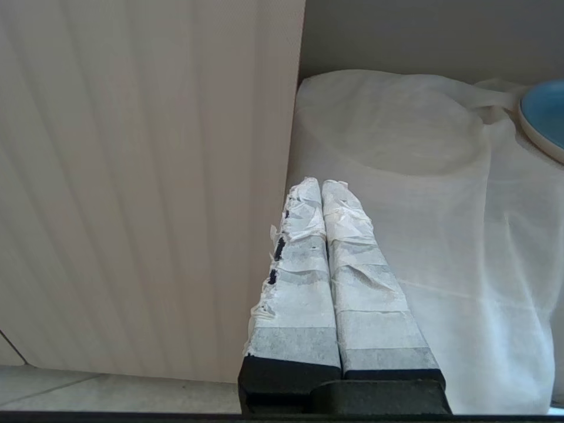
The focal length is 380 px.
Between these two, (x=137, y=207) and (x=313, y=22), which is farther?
(x=313, y=22)

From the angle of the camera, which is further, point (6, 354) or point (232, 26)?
point (6, 354)

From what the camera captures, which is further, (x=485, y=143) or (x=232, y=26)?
(x=485, y=143)

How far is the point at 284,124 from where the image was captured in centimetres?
30.2

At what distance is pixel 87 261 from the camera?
43.7 cm

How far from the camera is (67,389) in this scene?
65.2 centimetres

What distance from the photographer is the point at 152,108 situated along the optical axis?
298 millimetres

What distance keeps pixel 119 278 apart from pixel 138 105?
0.789 ft

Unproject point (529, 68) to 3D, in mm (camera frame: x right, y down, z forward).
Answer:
(401, -232, 615)

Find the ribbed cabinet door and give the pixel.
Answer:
(106,177)

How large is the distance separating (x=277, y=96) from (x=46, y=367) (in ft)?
2.063

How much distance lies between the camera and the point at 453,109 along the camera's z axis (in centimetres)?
51.7

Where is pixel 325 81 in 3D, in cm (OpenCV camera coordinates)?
(6.1, -18.1, 53.7)

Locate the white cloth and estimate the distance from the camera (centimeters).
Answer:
(440, 234), 38.8 centimeters

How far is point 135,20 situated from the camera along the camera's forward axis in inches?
9.98

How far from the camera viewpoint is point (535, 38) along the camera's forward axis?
22.99 inches

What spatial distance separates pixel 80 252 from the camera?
1.396ft

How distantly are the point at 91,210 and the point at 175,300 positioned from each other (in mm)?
162

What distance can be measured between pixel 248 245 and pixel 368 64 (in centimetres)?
40.0
